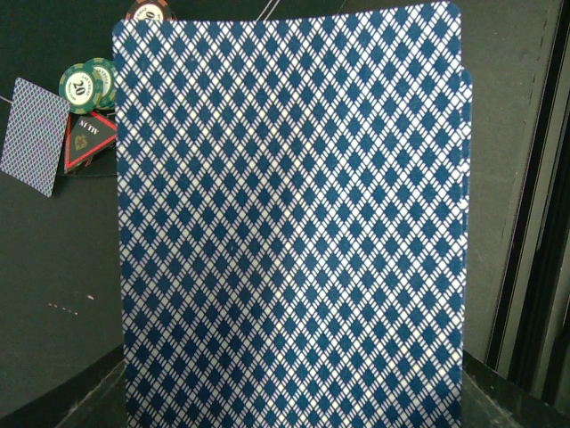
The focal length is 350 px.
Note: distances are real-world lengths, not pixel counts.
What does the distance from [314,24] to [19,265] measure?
0.356m

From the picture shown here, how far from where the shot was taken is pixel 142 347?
7.0cm

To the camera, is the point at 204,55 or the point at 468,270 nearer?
the point at 204,55

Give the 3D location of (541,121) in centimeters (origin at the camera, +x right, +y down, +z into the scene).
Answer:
(17.8, -6.6, 24.0)

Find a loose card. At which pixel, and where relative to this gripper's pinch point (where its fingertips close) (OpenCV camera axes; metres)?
[34, 134], offset (-0.215, -0.103, 0.200)

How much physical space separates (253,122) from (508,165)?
0.237 meters

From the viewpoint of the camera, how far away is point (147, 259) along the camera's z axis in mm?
69

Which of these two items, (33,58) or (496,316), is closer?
(496,316)

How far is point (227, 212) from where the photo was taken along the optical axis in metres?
0.068

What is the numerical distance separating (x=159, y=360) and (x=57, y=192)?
29.5cm

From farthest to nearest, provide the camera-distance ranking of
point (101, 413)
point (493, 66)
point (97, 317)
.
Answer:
point (97, 317) > point (493, 66) > point (101, 413)

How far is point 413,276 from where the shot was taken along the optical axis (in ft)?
0.224

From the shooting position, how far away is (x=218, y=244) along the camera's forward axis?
0.068 m

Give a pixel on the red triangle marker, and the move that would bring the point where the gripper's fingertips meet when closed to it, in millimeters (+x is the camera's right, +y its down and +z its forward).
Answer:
(87, 141), offset (-162, -94, 187)

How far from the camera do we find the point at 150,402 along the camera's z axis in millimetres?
71

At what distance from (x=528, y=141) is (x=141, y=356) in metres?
0.274

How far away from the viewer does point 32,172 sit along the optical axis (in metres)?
0.300

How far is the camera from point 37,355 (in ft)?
1.013

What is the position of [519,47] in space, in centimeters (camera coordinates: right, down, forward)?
(16.2, -11.7, 23.9)
